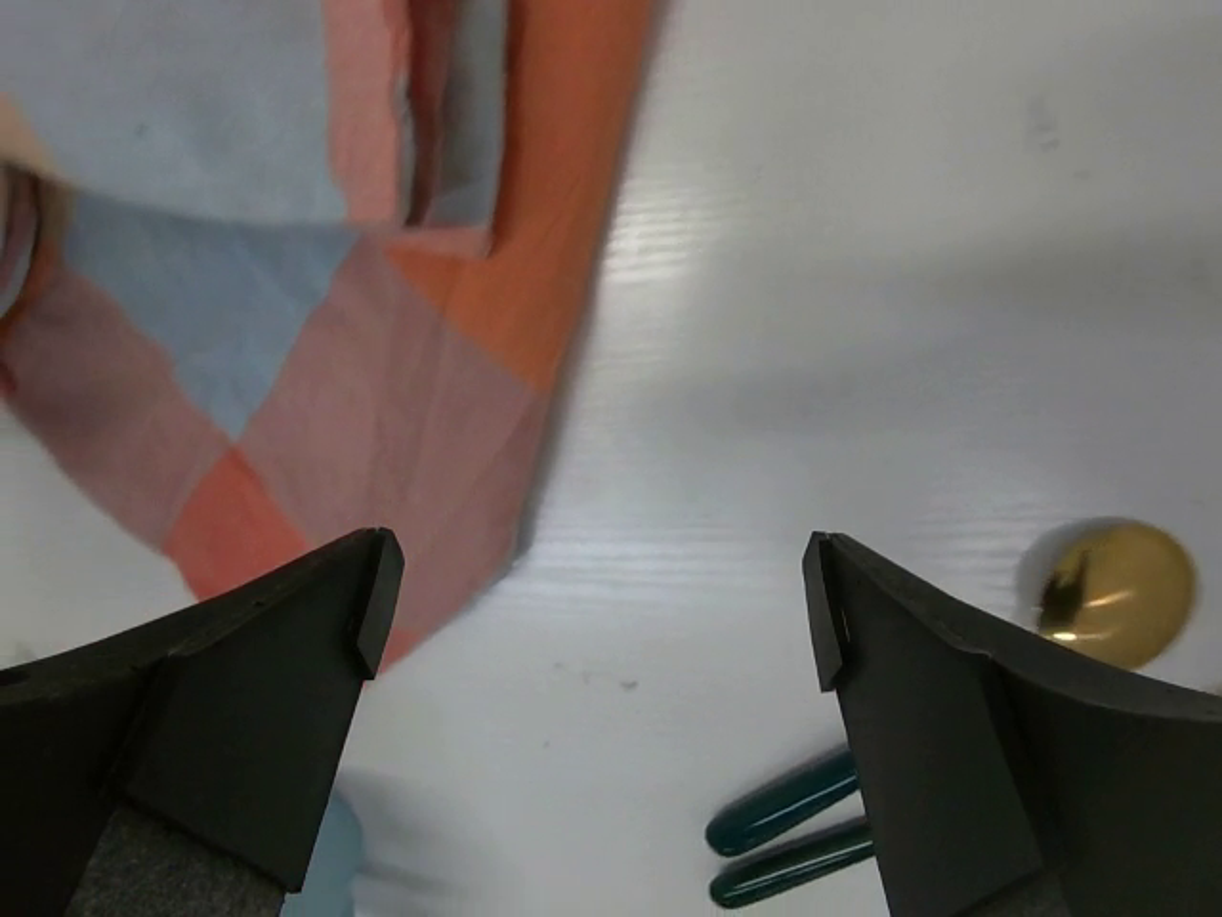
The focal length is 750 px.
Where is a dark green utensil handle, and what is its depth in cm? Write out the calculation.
Pixel: (760, 816)
Endpoints: (772, 784), (793, 825)
Size in pixels = √((793 - 772)² + (825 - 784)²) = 46 px
Real size ≈ 1.5 cm
Depth = focal length · real size / size in pixels = 750 · 1.5 / 46 = 24.5 cm
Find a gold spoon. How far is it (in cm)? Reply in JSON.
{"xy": [1117, 597], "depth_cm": 21.3}
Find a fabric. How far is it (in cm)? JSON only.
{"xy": [249, 354], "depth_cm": 25.9}
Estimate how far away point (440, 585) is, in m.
0.269
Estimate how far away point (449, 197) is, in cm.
19.1
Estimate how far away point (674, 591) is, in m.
0.252
